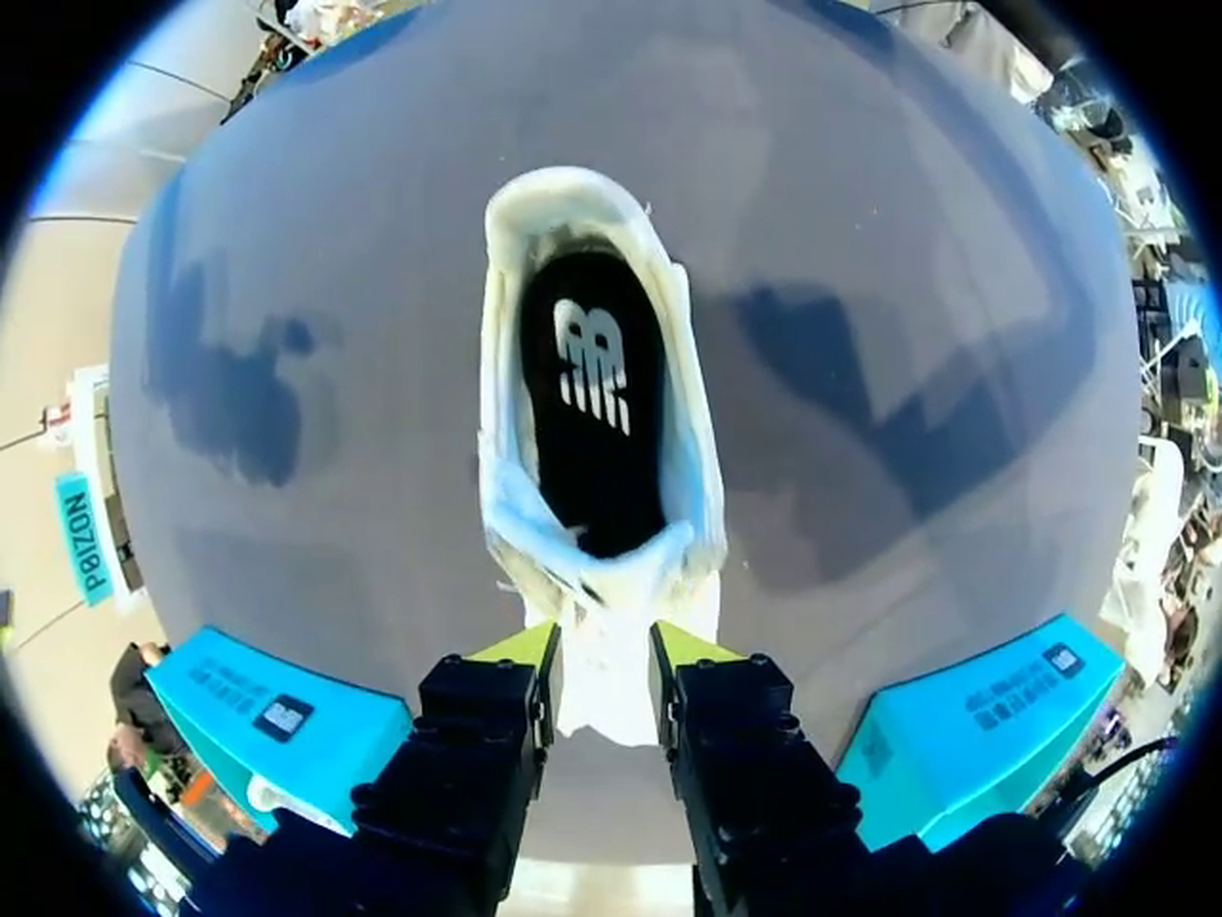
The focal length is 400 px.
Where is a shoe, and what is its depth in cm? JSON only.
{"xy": [600, 476], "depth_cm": 18.8}
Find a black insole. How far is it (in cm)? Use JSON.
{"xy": [592, 335], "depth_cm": 16.8}
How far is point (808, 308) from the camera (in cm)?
19.7
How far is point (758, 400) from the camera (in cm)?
21.1
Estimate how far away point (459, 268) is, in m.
0.204
